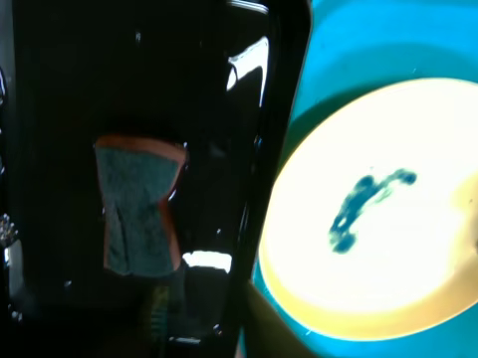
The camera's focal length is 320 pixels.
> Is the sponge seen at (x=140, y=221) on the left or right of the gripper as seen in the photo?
The sponge seen at (x=140, y=221)? left.
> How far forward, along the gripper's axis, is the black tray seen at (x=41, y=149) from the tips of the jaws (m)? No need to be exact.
0.13m in the pointing direction.
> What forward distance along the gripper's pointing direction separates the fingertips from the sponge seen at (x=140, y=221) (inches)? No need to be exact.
Around 4in forward.
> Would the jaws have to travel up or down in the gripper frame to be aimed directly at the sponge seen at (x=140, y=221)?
In the gripper frame, pointing straight at the sponge seen at (x=140, y=221) requires the gripper to move down.
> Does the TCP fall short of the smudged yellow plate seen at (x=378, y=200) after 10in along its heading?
nope
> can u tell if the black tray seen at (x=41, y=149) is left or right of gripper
It's left for the black tray seen at (x=41, y=149).
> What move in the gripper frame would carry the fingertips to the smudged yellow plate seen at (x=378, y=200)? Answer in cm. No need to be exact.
The gripper should go 13cm to the right, 4cm down and 13cm forward.
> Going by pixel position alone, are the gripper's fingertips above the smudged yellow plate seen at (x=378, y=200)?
Nope.
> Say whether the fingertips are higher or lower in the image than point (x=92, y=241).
The fingertips are lower in the image.
